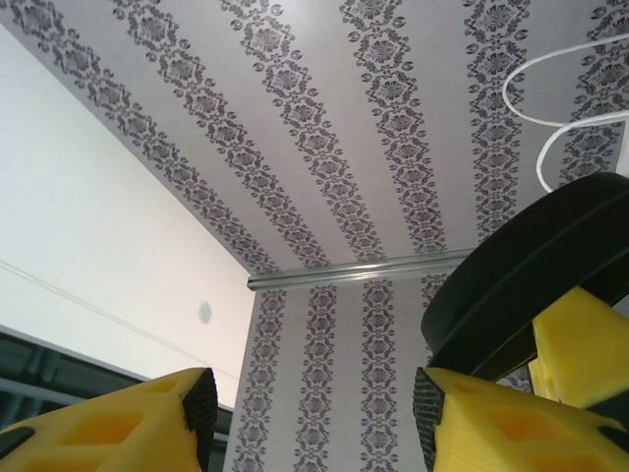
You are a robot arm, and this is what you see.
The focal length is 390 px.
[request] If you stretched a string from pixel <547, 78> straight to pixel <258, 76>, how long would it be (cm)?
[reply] 38.7 centimetres
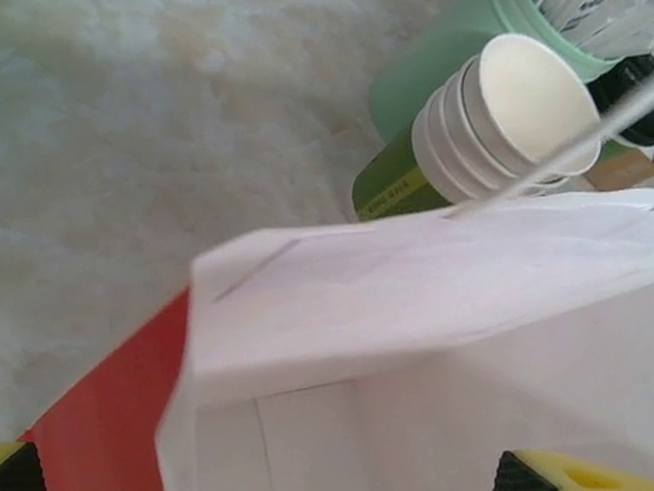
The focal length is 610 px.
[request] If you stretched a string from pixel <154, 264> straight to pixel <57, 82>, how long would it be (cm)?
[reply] 13.3 centimetres
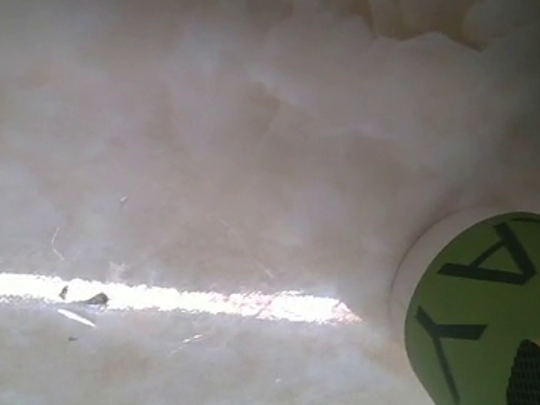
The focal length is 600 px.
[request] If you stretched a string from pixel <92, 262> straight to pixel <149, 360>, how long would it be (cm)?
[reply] 3.7 centimetres
